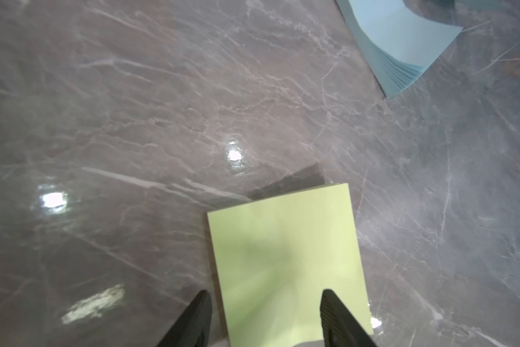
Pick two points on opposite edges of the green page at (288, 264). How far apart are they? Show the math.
True size ~ 7.6 cm
Edges: (277, 196), (302, 342)
Apparent size = sqrt((302 - 277)**2 + (342 - 196)**2) = 148 px
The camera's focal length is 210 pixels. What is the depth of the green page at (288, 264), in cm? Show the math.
Depth = focal length * true size / apparent size = 210 * 7.6 / 148 = 10.8 cm
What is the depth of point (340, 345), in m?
0.076
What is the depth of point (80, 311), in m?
0.088
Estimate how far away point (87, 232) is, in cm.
8.9
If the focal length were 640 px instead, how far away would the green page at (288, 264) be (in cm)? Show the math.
Depth = focal length * true size / apparent size = 640 * 7.6 / 148 = 32.9 cm
